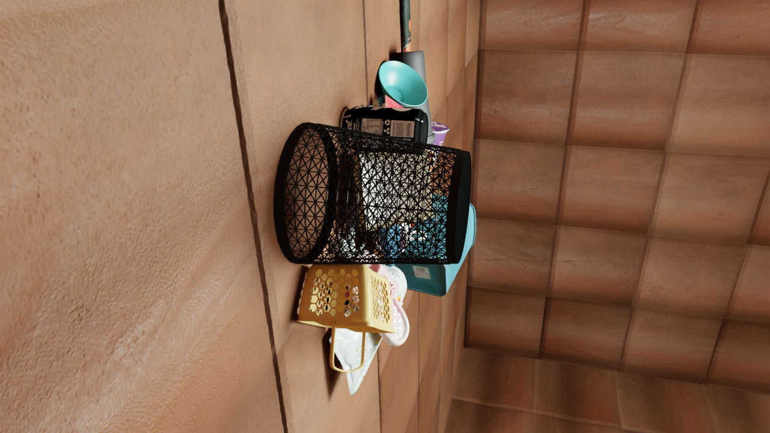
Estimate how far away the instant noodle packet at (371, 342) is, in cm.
111.7
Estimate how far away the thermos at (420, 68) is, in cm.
128.7
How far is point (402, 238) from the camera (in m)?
1.196
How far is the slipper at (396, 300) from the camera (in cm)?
107.6
